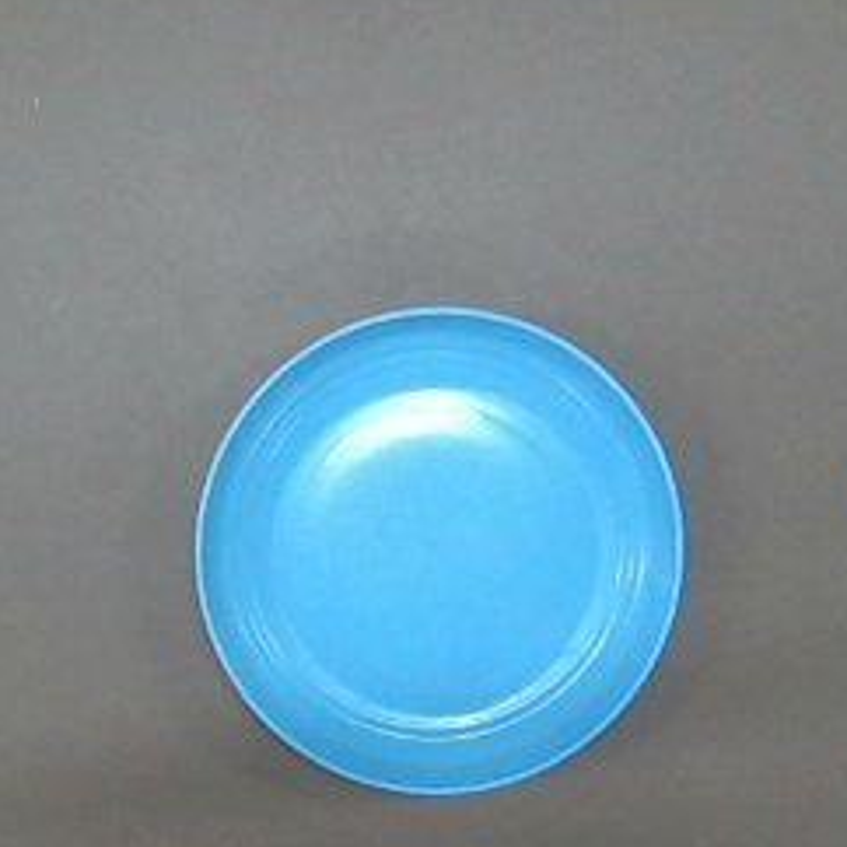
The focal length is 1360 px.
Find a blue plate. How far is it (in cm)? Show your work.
Location: (439, 537)
Edges: (197, 551), (680, 551)
Size in the image = 680 - 197 = 483 px
True size ≈ 19.6 cm
Depth = focal length × true size / size in the image = 1360 × 19.6 / 483 = 55.2 cm
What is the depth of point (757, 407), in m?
0.57
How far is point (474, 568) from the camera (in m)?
0.56
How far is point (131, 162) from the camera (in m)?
0.56
